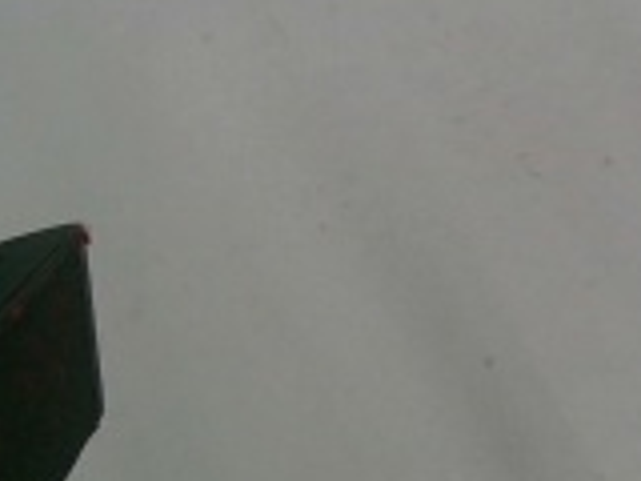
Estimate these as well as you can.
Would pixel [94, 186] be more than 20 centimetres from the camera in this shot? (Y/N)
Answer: Y
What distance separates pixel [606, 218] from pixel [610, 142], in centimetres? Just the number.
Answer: 2.2
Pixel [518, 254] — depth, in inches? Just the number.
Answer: 9.4
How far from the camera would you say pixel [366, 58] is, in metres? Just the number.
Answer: 0.250
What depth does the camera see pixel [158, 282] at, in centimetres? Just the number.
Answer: 25.2
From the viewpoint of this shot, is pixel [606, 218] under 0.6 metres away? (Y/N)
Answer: Y
